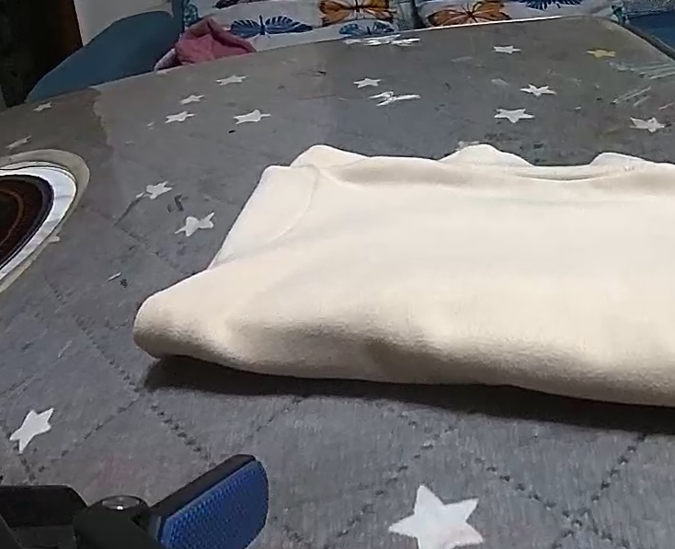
### Pixel (109, 40) nearer to the lens than pixel (343, 43)? Write 1 for yes and 0 for no.
0

### Hey, which is nearer the camera, pixel (284, 91) or pixel (345, 326)?
pixel (345, 326)

### Pixel (296, 524) is how far from the camera (mm)? A rough figure will do. Leave out the unit.
191

### Compute the depth of pixel (383, 417) in camera coordinates. Give it in mm. A rough figure will do. Leave out the unit.
221

### How far is pixel (236, 474) from where the picture was taken (mm)? A rough figure will do. Leave out the unit.
125

